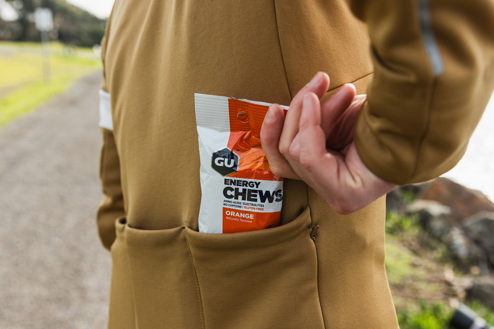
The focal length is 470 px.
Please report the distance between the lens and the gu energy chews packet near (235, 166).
~0.433m
